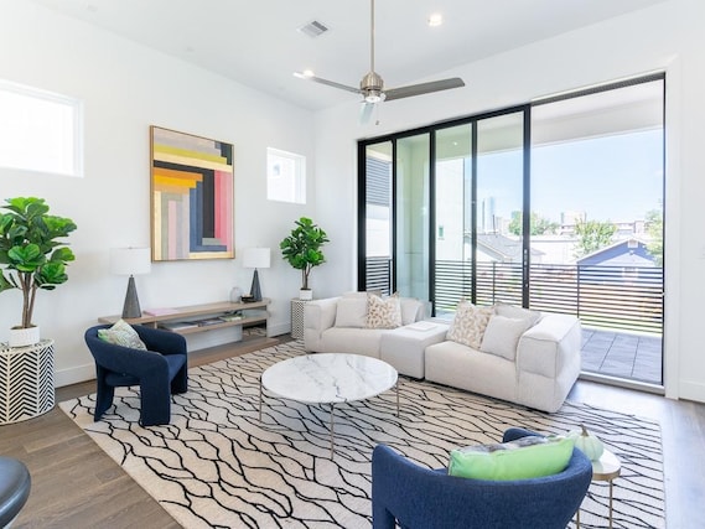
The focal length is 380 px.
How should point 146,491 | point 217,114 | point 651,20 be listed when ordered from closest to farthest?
point 146,491
point 651,20
point 217,114

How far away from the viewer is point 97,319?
392cm

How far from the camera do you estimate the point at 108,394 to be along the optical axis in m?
2.97

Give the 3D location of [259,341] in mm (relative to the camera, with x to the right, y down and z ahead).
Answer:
(-1261, 1043, 5125)

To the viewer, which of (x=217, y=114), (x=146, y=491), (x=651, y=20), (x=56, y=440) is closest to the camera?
(x=146, y=491)

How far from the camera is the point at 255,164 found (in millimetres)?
5410

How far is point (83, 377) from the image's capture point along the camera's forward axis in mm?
3840

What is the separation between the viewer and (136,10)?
11.6 ft

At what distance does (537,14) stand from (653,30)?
40.7 inches

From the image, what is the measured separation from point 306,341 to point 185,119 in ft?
10.2

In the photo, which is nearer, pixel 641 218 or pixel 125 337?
pixel 125 337

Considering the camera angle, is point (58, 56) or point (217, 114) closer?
point (58, 56)

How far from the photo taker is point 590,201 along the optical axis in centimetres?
559

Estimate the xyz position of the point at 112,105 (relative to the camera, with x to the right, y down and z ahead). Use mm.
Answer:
(-2526, -1669, 3977)

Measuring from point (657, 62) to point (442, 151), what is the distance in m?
2.29

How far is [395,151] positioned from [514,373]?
3599 millimetres

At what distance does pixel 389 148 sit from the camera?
5.62 metres

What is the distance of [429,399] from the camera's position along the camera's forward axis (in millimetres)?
3332

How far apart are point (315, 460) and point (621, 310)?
5.17m

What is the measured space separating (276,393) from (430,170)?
3.75 m

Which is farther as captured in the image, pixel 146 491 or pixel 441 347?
pixel 441 347

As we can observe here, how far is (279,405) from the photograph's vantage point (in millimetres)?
3211

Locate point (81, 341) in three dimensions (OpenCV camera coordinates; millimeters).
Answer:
(-2734, 774, 3815)
